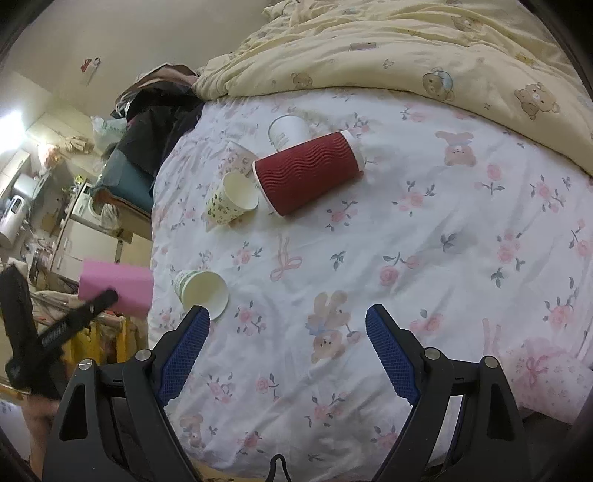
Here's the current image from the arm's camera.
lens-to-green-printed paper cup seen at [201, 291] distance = 295 millimetres
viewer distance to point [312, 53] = 340 millimetres
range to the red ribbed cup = 255 millimetres
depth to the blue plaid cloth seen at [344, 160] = no blue plaid cloth in this image
